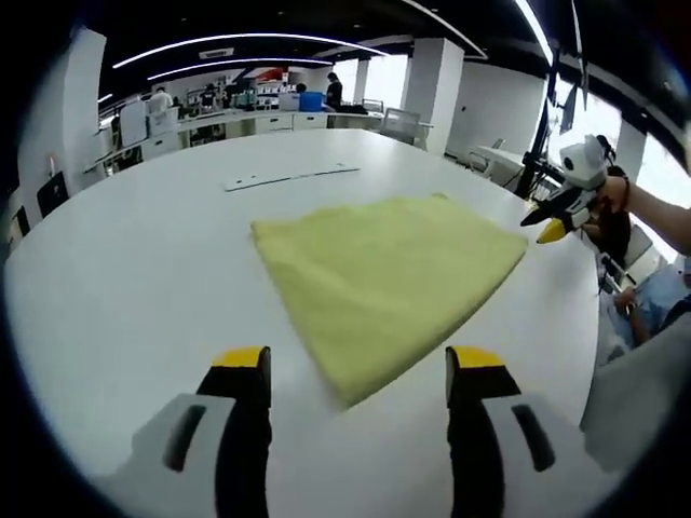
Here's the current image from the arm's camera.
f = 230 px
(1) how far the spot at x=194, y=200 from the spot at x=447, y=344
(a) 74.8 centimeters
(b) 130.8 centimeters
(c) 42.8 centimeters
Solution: (c)
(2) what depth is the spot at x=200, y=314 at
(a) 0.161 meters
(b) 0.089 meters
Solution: (a)
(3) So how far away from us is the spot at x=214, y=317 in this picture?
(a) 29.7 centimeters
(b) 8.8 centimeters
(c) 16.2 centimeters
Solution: (c)
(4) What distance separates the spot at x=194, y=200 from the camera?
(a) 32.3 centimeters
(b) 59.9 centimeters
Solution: (a)
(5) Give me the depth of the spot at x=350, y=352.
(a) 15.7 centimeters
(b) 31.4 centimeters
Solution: (a)
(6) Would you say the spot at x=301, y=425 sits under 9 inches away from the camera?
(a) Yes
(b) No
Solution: (a)
